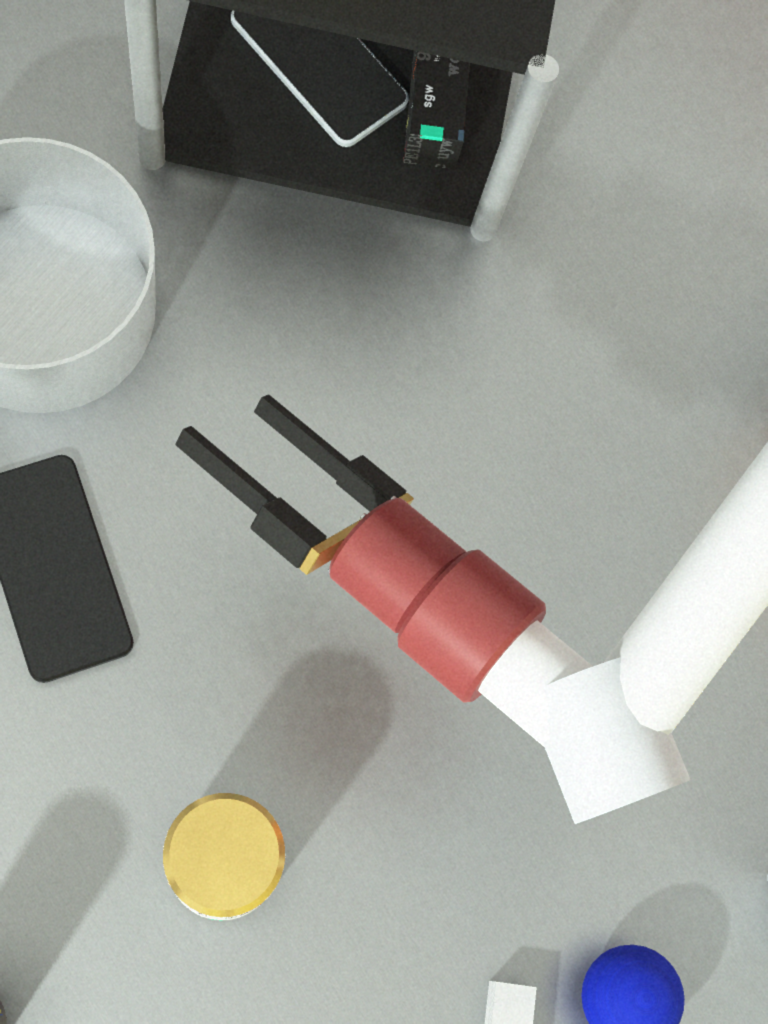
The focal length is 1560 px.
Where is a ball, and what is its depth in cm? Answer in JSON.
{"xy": [632, 988], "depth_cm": 98.8}
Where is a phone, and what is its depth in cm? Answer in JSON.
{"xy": [57, 572], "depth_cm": 107.9}
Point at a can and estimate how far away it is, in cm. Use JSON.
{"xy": [223, 856], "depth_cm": 94.0}
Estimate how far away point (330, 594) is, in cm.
110.4
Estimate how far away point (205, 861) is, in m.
0.94
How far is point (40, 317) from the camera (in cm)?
113.2
